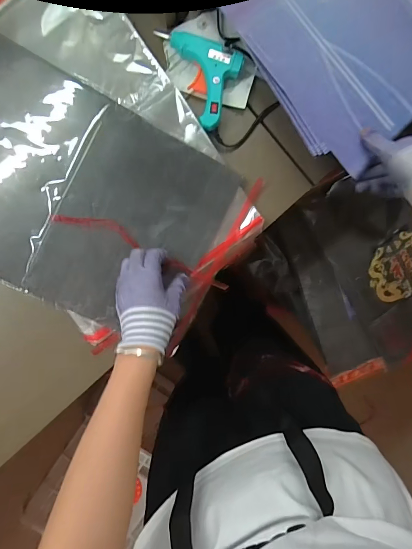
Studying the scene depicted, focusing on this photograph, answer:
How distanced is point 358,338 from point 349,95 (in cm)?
44.8

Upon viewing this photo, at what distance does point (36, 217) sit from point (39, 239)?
0.097 feet

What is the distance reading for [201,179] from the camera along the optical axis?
1.564ft

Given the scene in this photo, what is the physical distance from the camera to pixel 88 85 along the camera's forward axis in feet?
1.48

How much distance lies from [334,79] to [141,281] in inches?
15.34

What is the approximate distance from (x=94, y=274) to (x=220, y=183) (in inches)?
8.75

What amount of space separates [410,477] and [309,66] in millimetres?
1425

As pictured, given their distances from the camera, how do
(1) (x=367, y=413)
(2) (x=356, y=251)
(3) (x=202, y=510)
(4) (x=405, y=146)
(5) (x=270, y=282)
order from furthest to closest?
(1) (x=367, y=413) > (5) (x=270, y=282) > (2) (x=356, y=251) > (4) (x=405, y=146) > (3) (x=202, y=510)

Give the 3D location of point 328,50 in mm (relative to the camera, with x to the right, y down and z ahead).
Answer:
(172, -315, 476)

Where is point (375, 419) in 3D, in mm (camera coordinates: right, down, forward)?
(682, 586, 1363)

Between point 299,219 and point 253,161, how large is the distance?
0.21m

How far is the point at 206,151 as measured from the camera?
0.47 m

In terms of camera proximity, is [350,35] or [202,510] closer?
[202,510]

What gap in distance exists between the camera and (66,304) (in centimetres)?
48.0

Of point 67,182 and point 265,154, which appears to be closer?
point 67,182

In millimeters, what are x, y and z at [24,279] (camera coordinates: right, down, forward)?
(-249, 6, 464)

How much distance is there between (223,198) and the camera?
487mm

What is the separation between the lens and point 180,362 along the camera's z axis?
4.135 feet

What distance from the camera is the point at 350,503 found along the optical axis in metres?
0.34

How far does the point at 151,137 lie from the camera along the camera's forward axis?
45.5 cm

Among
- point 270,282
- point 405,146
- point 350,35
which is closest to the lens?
point 405,146

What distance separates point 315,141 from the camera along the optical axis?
1.498ft
